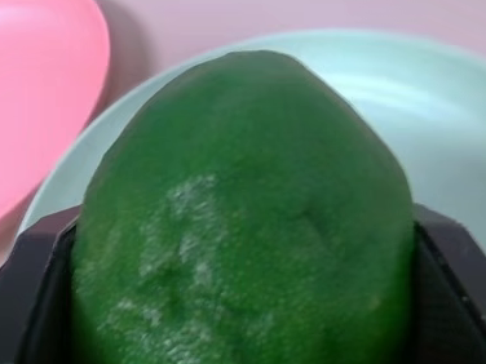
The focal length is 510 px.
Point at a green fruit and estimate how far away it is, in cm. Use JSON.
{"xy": [244, 247], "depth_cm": 6.3}
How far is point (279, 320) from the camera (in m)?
0.061
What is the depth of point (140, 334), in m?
0.063
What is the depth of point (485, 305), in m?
0.062
